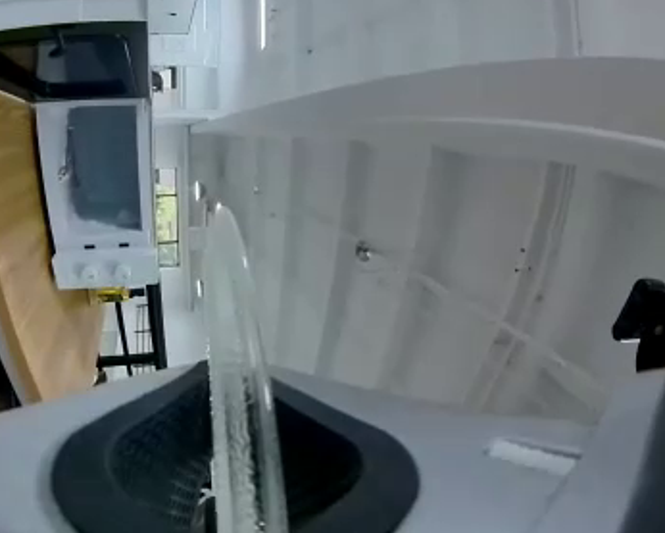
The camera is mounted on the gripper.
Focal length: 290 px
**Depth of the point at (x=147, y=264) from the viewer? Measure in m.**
around 0.560 metres

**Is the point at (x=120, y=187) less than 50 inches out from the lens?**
yes

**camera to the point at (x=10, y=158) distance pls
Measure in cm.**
around 26.1 centimetres

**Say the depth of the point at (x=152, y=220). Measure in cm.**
around 55.2 centimetres

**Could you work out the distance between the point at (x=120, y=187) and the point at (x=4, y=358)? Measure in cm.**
around 42.8 centimetres

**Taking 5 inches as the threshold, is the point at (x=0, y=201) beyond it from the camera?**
yes

